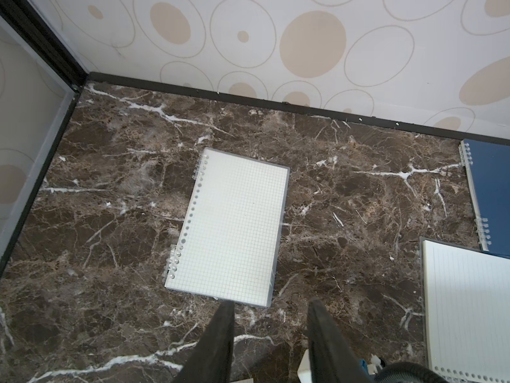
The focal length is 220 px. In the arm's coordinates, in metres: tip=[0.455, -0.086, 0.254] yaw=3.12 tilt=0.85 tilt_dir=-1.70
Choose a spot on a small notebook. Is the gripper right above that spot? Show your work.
Small notebook: at (230, 225)
Where the gripper would land: (250, 290)
Gap right in the picture ≈ -0.034 m
Gap up in the picture ≈ 0.087 m
Picture right, in the arm's axes = (cos(yaw), sin(yaw)) = (cos(3.12), sin(3.12)) = (-1.000, 0.022)
Picture up, in the arm's axes = (-sin(yaw), cos(yaw)) = (-0.022, -1.000)
Move = gap right × picture right + gap up × picture up = -0.034 × (-1.000, 0.022) + 0.087 × (-0.022, -1.000) = (0.032, -0.088) m
Target = tip + move = (0.455, -0.086) + (0.032, -0.088) = (0.487, -0.174) m
Distance to move = √(0.032² + (-0.088)²) = 0.094 m
Lined up (within 0.02 m)? 0.094 ≥ 0.02, so no
